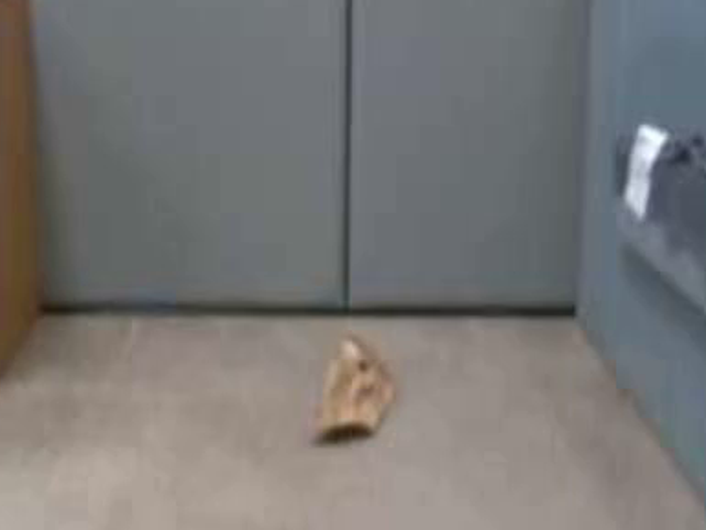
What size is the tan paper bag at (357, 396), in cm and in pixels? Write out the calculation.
True size ≈ 13.5 cm
Opposite edges: (349, 438), (368, 349)
Size in pixels = sqrt((368 - 349)^2 + (438 - 349)^2) = 91 px
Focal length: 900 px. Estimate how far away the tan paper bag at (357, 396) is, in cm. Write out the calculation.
Distance = focal length * true size / size in pixels = 900 * 13.5 / 91 = 133.5 cm
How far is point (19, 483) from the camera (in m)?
1.092
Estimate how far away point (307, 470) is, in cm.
111.7
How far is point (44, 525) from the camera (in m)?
1.012
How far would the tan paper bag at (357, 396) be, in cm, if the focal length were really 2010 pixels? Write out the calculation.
Distance = focal length * true size / size in pixels = 2010 * 13.5 / 91 = 298.2 cm
